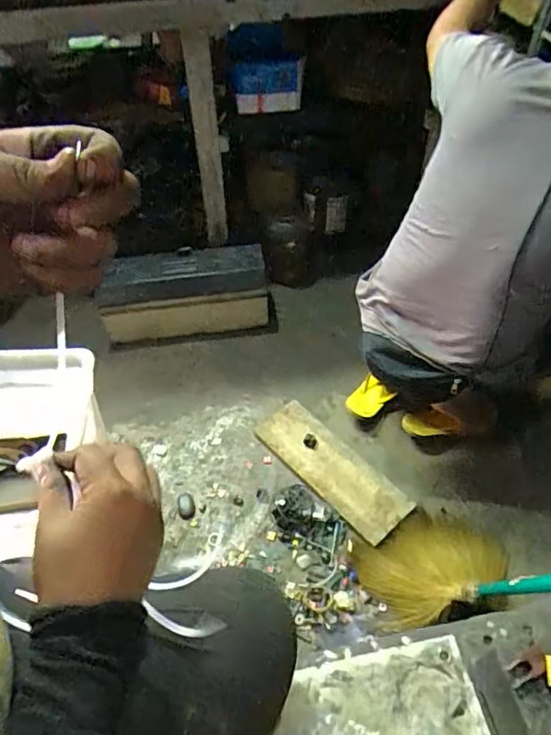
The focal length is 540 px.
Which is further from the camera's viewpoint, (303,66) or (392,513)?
(303,66)

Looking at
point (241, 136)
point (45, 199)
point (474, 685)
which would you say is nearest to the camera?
point (45, 199)

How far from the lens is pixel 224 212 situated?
6.010 ft

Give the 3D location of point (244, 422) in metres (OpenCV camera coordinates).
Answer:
(-0.084, 0.147, 1.448)

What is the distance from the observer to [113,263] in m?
1.56

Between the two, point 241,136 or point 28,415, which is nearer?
point 28,415

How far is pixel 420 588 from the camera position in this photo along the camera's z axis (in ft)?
3.56

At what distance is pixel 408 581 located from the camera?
1.10 metres

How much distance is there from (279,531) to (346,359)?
28.61 inches

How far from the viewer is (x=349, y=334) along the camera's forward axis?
1.77 m

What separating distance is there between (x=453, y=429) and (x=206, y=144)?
1.14 meters

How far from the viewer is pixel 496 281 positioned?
1002mm

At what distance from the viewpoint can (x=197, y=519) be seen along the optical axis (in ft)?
4.24

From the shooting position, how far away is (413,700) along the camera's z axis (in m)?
0.56

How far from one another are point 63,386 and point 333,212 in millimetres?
994

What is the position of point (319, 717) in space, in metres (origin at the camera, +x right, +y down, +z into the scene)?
(0.042, 0.336, 0.519)

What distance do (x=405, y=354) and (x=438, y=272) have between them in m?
0.19

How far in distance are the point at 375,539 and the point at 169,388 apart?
2.404ft

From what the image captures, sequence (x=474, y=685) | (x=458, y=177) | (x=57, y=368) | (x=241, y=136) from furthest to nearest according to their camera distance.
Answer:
(x=241, y=136)
(x=57, y=368)
(x=458, y=177)
(x=474, y=685)

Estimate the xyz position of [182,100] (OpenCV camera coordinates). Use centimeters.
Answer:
(-29.1, -83.5, 168.4)

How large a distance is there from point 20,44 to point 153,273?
874mm

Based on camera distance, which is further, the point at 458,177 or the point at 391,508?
the point at 391,508

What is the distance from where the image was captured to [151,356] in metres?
1.67
